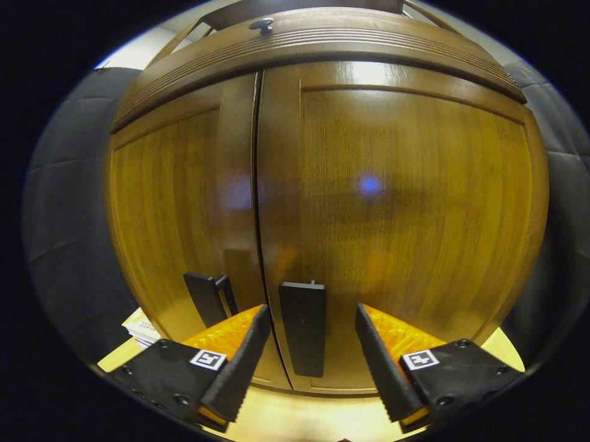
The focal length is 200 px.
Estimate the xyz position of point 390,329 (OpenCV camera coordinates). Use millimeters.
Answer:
(58, 78, 94)

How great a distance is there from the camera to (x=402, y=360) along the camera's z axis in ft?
0.181

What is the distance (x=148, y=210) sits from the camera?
0.179m

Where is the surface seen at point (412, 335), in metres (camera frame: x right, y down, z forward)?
(0.067, 0.076, 0.081)

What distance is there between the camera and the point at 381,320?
10.9cm

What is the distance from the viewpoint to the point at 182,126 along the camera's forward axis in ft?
0.471

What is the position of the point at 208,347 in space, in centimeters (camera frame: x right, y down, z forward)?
(-5.2, 8.0, 8.2)

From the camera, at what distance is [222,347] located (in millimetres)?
83

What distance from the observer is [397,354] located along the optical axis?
65 millimetres

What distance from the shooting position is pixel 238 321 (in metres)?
0.121

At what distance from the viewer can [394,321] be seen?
0.103m

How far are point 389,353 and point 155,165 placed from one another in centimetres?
25.7

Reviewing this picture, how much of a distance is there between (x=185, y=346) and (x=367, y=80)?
0.218 metres

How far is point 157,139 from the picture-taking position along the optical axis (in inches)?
5.97
